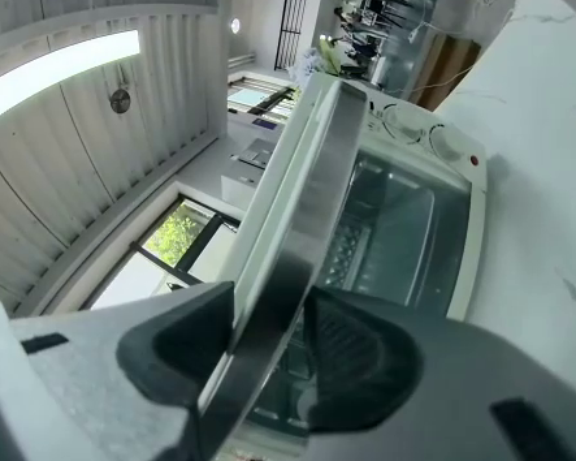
Operator: Please give distance of the surface at <229, 212> from the surface at <117, 68>. Roughly is fine.
Robot: ~7 feet
Operator: Measure the surface at <367, 138> to the surface at <156, 175>, straight line. Roughly is fine.
Robot: ~9 feet
Operator: The surface at <367, 138> and the surface at <229, 212>: how much farther off is the second one? Roughly is fine.
Robot: ~7 feet
Operator: What's the depth to the surface at <233, 93>? Roughly is fine.
Robot: ~15 feet
Operator: depth of the surface at <196, 90>
Roughly is fine.
Robot: ~7 feet
